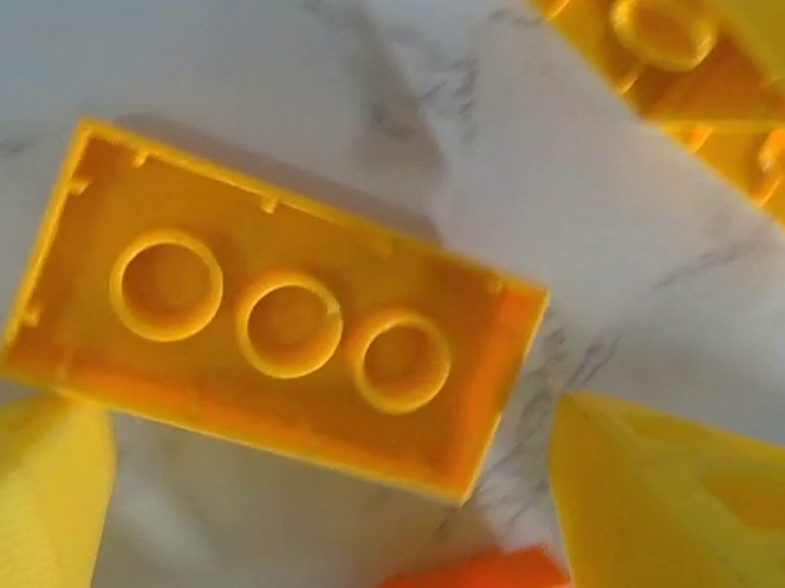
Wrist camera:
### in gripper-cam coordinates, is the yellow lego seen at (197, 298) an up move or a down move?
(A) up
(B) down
A

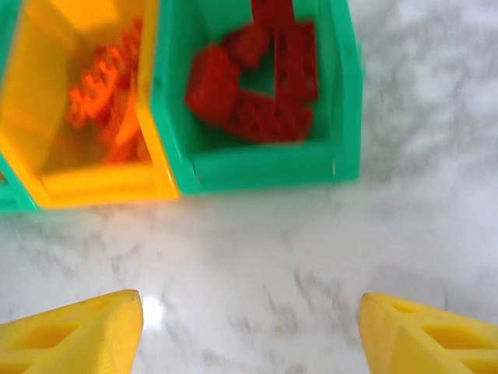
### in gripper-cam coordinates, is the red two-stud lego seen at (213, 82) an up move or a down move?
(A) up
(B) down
A

